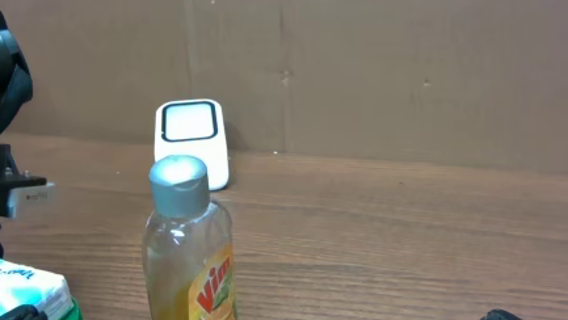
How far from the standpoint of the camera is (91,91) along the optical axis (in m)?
0.704

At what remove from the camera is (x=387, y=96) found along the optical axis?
589 millimetres

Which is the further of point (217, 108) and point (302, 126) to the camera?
point (302, 126)

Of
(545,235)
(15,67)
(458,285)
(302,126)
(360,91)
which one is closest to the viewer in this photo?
(15,67)

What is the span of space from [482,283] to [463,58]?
0.978ft

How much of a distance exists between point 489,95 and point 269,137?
1.013 feet

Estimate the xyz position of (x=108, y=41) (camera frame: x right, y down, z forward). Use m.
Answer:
(-0.274, -0.185, 0.660)

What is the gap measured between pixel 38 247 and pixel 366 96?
444mm

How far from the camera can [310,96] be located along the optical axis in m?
0.616

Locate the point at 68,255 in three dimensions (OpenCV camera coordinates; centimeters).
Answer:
(-22.0, 9.7, 42.5)

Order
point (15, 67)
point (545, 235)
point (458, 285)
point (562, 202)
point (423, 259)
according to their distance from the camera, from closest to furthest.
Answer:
point (15, 67)
point (458, 285)
point (423, 259)
point (545, 235)
point (562, 202)

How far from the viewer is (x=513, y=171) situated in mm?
582

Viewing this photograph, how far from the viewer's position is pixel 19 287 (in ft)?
0.639

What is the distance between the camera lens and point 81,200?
0.531m

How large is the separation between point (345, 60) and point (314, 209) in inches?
8.47

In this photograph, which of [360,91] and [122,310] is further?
[360,91]

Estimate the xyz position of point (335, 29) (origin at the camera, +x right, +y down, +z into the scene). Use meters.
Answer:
(0.068, -0.173, 0.571)

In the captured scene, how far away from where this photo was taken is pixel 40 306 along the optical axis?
187 millimetres

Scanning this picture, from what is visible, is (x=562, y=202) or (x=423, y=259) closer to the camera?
(x=423, y=259)

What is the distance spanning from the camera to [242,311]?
0.350 meters

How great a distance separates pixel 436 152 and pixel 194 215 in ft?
1.504

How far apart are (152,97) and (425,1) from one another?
42.2cm

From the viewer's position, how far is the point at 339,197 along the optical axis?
0.526 m
